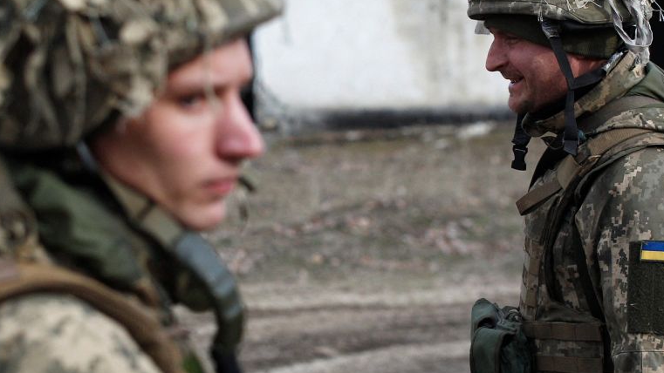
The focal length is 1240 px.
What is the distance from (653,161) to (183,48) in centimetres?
166

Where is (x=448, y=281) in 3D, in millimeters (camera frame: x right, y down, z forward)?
(955, 780, 10119)

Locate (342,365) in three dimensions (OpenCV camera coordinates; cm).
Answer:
(7, 118, 815)

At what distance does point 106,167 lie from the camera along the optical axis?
1.83 meters

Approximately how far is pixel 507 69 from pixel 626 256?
0.78m

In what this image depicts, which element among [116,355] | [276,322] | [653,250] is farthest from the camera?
[276,322]

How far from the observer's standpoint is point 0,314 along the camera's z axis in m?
1.61

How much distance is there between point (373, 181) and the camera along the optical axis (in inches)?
527

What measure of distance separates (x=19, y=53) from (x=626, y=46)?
2155 mm

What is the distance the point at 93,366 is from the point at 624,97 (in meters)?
2.21

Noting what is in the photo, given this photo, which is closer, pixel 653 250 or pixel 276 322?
pixel 653 250

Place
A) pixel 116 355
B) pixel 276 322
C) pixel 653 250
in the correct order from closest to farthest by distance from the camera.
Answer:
1. pixel 116 355
2. pixel 653 250
3. pixel 276 322

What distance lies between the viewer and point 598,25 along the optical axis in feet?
11.4

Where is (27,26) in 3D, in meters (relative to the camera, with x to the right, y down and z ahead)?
(-0.42, -0.22, 1.73)

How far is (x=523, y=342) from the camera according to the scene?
3.37 m

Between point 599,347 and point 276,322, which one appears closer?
point 599,347

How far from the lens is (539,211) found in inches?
134

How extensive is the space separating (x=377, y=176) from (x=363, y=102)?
3.57 metres

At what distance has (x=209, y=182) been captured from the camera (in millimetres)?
1865

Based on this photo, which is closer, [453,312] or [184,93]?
[184,93]

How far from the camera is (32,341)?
5.15 ft

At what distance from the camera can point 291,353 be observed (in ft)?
27.5

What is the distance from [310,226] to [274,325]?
8.32 feet
